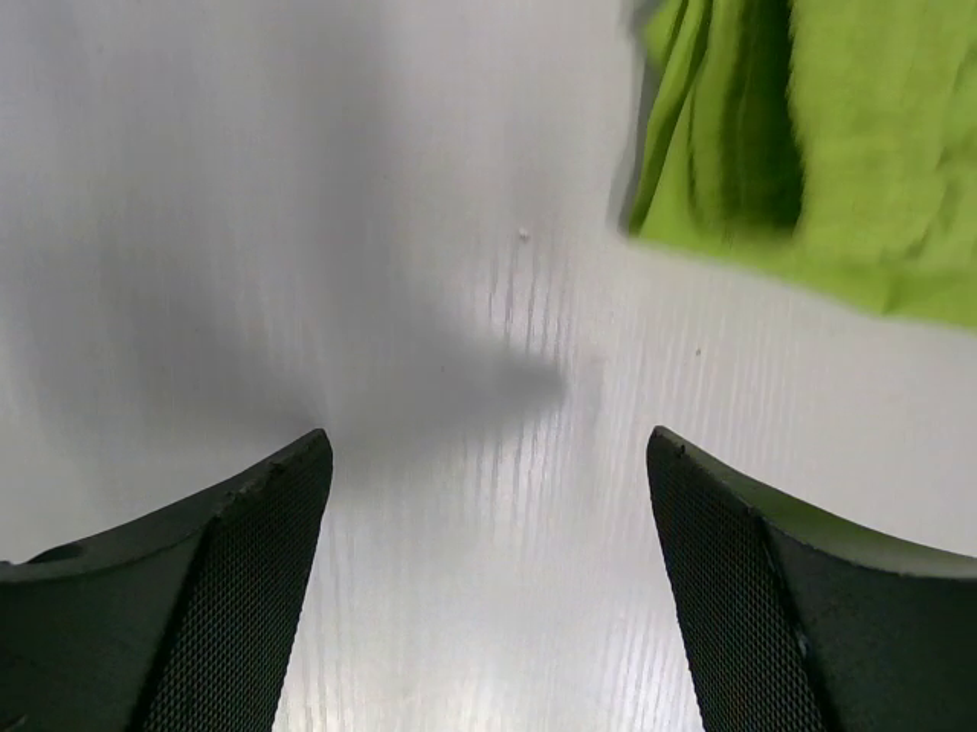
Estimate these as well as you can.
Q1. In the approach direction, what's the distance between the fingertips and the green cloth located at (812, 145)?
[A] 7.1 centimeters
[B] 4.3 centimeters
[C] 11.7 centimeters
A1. [A] 7.1 centimeters

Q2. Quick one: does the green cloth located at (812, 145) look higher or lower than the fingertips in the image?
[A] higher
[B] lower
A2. [A] higher

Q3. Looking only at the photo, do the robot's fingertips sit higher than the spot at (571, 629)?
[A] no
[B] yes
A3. [B] yes

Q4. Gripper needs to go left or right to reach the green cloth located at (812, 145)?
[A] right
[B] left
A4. [A] right

